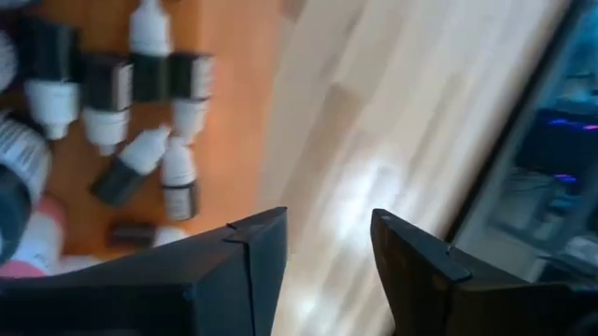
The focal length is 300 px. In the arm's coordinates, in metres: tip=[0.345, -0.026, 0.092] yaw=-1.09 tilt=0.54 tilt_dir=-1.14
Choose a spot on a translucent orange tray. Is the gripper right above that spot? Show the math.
Translucent orange tray: pixel (234, 111)
Where the gripper would land: (236, 143)
Error right in the image ≈ 0.000 m
Error up in the image ≈ 0.020 m
Image right, in the arm's axes = (cos(yaw), sin(yaw)) = (cos(-1.09), sin(-1.09)) = (0.462, -0.887)
Image up, in the arm's axes = (-sin(yaw), cos(yaw)) = (0.887, 0.462)
Move = error right · image right + error up · image up = 0.000 · (0.462, -0.887) + 0.020 · (0.887, 0.462) = (0.018, 0.009) m
Target = tip + move = (0.345, -0.026) + (0.018, 0.009) = (0.363, -0.017) m
Length of the move = √(0.018² + 0.009²) = 0.02012 m
Lined up (within 0.02 m)? 0.02012 ≥ 0.02, so no
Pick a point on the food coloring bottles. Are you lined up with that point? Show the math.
Food coloring bottles: pixel (149, 78)
Where the gripper would land: (236, 143)
Error right in the image ≈ -0.045 m
Error up in the image ≈ 0.043 m
Image right, in the arm's axes = (cos(yaw), sin(yaw)) = (cos(-1.09), sin(-1.09)) = (0.462, -0.887)
Image up, in the arm's axes = (-sin(yaw), cos(yaw)) = (0.887, 0.462)
Move = error right · image right + error up · image up = -0.045 · (0.462, -0.887) + 0.043 · (0.887, 0.462) = (0.017, 0.060) m
Target = tip + move = (0.345, -0.026) + (0.017, 0.060) = (0.362, 0.034) m
Length of the move = √(0.017² + 0.060²) = 0.062 m
Lined up (within 0.02 m)? 0.062 ≥ 0.02, so no
